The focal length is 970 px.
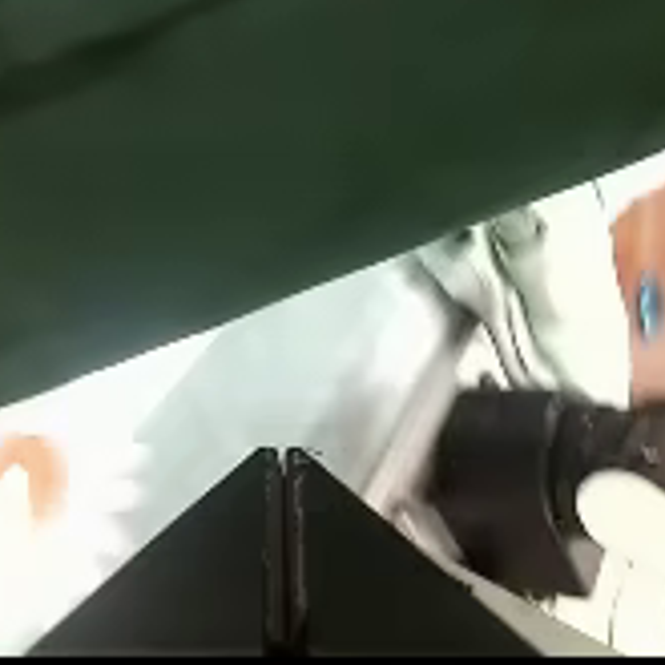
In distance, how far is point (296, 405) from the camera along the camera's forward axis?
1.604 ft

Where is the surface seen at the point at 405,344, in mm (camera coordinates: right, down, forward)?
(43, 7, 575)

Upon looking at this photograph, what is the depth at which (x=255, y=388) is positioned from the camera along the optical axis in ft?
1.520

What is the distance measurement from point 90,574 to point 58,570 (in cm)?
1.7

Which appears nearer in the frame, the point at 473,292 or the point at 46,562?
the point at 46,562

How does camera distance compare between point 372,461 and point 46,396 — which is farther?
point 372,461

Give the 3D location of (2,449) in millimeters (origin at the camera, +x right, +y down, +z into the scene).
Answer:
(-119, 42, 345)

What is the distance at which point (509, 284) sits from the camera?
61.9cm

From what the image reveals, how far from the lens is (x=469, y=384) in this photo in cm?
63.7

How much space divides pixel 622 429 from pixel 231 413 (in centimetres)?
25.5

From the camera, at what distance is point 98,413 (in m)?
0.384

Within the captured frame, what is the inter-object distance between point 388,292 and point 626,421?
164 mm

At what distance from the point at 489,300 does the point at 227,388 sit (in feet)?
0.765

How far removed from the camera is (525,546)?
0.586m

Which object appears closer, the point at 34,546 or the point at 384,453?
the point at 34,546

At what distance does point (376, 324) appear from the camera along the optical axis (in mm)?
552

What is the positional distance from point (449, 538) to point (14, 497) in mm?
331

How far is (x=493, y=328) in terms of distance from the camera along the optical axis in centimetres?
63.6

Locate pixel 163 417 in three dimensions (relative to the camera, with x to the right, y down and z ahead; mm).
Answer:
(-72, 36, 413)

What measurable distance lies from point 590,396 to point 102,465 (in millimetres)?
359

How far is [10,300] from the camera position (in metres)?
0.311
